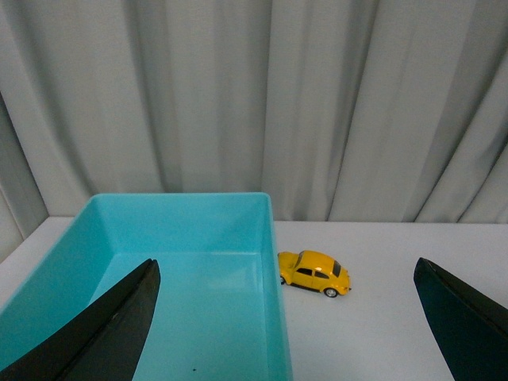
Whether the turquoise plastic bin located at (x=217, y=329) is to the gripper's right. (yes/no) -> No
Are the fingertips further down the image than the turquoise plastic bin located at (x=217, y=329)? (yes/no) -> No
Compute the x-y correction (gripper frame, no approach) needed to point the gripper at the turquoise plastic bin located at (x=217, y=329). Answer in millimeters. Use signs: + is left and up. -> (50, -251)
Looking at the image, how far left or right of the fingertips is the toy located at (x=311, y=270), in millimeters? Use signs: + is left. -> -67
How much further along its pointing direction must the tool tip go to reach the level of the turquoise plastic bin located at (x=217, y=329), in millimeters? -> 164
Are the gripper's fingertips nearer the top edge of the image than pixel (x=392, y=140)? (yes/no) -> No
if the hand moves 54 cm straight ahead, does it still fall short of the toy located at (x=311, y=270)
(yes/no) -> No
